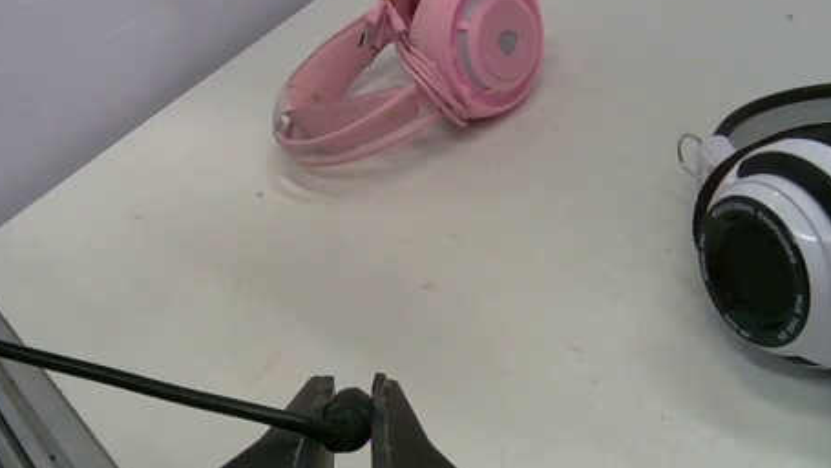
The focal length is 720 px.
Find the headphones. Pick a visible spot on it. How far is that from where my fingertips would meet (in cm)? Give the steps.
Where the fingertips would meet: pixel (353, 397), depth ≈ 14.9 cm
Headphones: pixel (453, 10), depth ≈ 47.2 cm
Ahead = object depth - fingertip depth = 47.2 - 14.9 = 32.3 cm
Right of the fingertips ≈ 5.2 cm
Down from the fingertips ≈ -22.0 cm
Straight-line distance = √(ahead² + right² + down²) = √(32.3² + 5.2² + (-22.0)²) = 39.4 cm
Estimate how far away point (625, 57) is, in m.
0.533
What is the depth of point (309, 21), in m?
0.777
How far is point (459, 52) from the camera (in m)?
0.482
